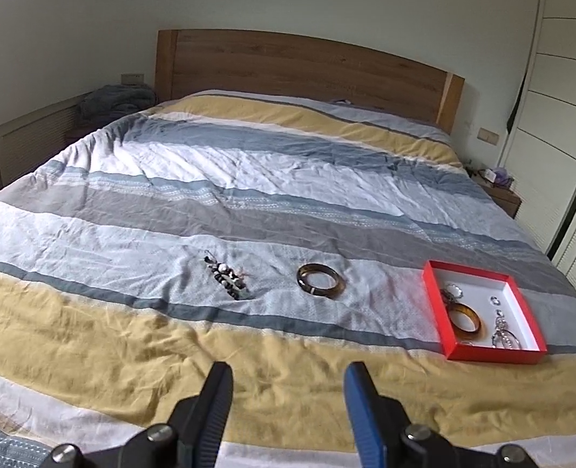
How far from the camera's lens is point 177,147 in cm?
106.6

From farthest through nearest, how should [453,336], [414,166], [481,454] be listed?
[414,166], [453,336], [481,454]

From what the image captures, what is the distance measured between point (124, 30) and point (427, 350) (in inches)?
90.12

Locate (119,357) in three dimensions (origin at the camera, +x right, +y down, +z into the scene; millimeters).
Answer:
(-209, 144, 349)

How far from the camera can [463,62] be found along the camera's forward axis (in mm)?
1710

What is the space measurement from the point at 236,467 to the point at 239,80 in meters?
1.94

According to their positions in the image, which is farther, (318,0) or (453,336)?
(318,0)

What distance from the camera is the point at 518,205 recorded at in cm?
175.2

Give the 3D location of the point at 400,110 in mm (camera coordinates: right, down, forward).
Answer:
(677, -774, 1854)

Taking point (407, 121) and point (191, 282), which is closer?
point (191, 282)

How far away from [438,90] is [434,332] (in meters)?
1.81

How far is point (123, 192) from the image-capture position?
28.69 inches

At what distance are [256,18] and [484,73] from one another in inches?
57.62

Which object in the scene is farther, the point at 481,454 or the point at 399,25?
the point at 399,25

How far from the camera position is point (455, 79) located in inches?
67.22

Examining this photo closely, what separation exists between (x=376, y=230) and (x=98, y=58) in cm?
206.4

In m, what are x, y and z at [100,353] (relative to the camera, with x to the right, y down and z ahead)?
(-0.236, 0.141, 0.346)

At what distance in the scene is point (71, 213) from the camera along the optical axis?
1.987ft

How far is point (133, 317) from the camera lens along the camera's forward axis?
0.41 m

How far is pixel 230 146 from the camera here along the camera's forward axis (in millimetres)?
1134

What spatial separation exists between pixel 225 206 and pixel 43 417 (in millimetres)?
563

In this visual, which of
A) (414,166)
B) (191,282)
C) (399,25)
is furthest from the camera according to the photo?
(399,25)

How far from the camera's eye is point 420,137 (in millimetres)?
1594
